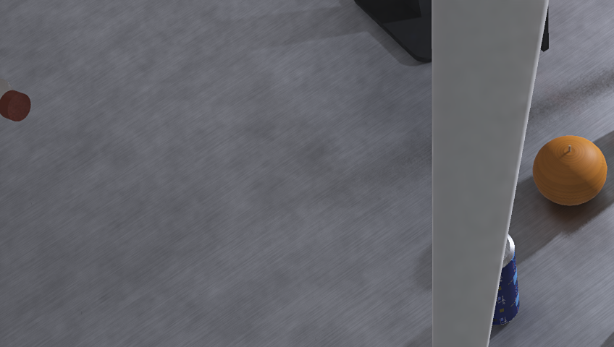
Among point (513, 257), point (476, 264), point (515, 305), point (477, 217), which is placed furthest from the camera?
point (515, 305)

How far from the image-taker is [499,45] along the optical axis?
0.912 ft

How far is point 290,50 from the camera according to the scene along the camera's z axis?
1223 millimetres

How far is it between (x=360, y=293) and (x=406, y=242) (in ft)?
0.289

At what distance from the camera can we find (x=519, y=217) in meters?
0.942

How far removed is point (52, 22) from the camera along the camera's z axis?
4.711 ft

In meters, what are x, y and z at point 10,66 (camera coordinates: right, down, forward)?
(-0.537, -0.195, 1.390)

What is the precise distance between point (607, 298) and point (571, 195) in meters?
0.122

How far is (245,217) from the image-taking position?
1.050 meters

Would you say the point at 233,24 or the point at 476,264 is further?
the point at 233,24

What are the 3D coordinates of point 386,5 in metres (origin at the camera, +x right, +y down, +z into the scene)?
(0.125, -0.266, 1.214)

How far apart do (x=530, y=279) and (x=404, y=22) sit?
1.551 ft

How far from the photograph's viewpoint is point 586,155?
88.2 centimetres

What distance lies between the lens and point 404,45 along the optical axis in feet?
3.781

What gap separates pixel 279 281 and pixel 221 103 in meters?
0.344

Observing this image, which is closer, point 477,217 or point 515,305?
point 477,217

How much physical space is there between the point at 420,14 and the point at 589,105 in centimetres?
30.0

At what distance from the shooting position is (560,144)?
0.899m

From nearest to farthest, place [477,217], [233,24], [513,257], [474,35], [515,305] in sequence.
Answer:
1. [474,35]
2. [477,217]
3. [513,257]
4. [515,305]
5. [233,24]

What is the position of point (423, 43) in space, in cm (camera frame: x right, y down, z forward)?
(17.3, -19.5, 114.5)

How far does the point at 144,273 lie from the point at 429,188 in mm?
398

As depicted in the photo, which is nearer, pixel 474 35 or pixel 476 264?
pixel 474 35

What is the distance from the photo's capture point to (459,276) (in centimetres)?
44.9
